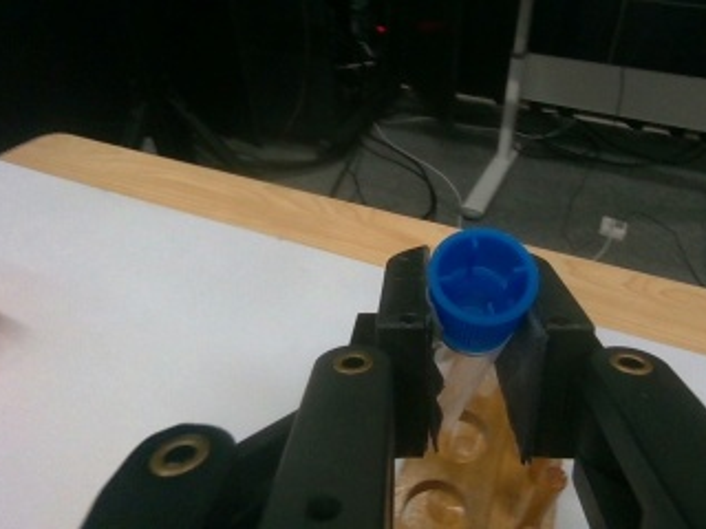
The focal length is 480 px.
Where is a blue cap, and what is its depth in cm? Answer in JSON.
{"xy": [484, 278], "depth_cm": 9.0}
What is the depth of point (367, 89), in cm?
186.1
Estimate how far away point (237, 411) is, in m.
0.286
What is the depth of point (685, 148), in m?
1.884
